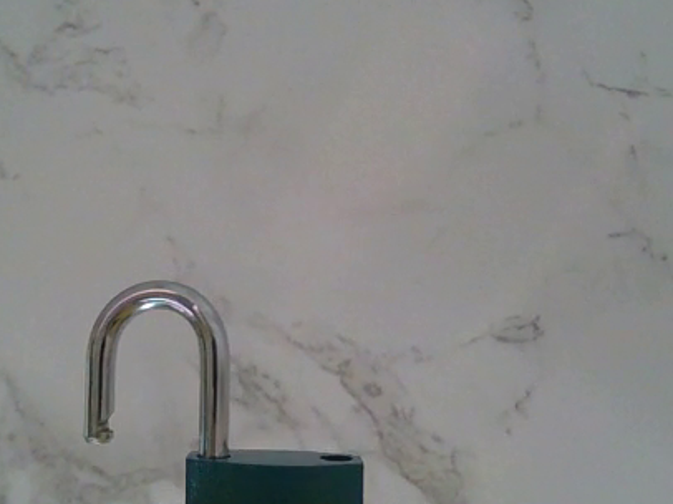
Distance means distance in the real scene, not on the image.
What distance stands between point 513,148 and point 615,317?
55mm

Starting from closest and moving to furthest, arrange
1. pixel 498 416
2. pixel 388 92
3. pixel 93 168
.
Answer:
1. pixel 498 416
2. pixel 388 92
3. pixel 93 168

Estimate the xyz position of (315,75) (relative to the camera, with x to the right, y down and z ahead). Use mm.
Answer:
(-7, -57, 216)

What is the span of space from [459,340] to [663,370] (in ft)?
0.169

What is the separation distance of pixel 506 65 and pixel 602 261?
6.3 centimetres

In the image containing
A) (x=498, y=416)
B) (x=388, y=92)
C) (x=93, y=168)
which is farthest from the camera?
(x=93, y=168)

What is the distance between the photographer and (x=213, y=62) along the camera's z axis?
22.8 centimetres

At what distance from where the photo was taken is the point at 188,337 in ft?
0.699

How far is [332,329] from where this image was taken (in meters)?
0.200

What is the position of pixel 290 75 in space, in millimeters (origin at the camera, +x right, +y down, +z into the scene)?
(-15, -57, 219)

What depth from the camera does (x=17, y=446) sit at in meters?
0.224

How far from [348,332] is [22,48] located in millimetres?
174

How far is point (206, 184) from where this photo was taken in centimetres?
22.1

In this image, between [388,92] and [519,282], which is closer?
[519,282]

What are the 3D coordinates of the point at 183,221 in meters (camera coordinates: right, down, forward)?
(-0.052, -0.010, 0.221)

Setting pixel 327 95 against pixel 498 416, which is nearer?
pixel 498 416

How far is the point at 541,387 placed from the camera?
0.182m

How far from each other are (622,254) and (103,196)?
0.169 m

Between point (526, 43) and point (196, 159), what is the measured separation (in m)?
0.108

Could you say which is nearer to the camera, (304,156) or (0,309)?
(304,156)

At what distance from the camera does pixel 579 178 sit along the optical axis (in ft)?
0.622

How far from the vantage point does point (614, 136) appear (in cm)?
18.9

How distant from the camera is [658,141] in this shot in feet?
0.610
